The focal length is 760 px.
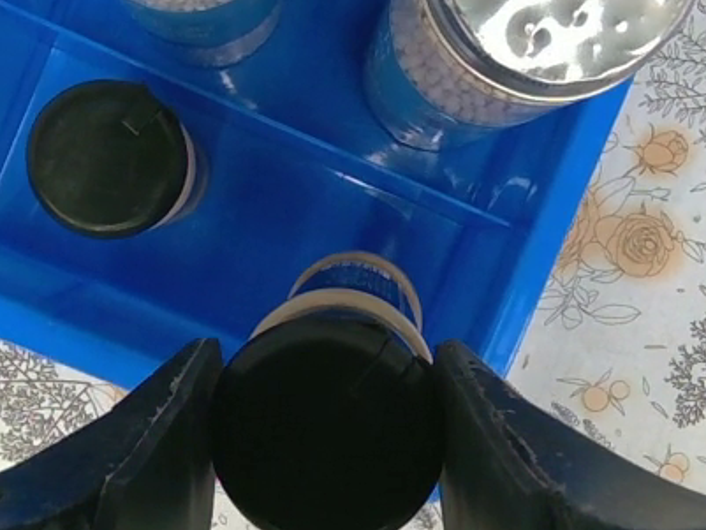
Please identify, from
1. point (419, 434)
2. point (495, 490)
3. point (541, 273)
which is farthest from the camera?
point (541, 273)

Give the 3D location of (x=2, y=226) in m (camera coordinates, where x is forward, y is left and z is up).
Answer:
(0.289, 0.135, 0.015)

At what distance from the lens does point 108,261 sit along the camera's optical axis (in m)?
0.296

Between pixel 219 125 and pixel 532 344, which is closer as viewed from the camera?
pixel 219 125

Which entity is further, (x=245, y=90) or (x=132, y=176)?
(x=245, y=90)

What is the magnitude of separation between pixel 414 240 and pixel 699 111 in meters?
0.132

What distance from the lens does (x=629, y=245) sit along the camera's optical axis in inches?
12.59

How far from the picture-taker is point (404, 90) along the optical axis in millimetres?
228

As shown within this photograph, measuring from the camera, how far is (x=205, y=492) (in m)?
0.124

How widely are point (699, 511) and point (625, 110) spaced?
0.276m

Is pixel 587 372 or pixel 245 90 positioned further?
pixel 587 372

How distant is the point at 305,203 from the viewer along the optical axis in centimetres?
30.2

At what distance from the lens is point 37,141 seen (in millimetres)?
191

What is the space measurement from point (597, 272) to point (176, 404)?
248mm

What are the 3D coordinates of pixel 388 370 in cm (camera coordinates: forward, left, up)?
(12.4, -0.6, -1.7)

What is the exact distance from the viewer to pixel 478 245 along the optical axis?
27.9cm

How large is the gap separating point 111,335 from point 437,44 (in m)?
0.131

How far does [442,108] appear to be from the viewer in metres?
0.212

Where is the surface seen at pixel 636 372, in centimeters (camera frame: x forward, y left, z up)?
(32.3, -11.9, -4.5)

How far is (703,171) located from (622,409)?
10.5 centimetres

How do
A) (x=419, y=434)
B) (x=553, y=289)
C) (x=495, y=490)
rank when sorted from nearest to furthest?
(x=495, y=490)
(x=419, y=434)
(x=553, y=289)

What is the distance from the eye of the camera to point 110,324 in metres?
0.240

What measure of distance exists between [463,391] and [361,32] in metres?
0.217
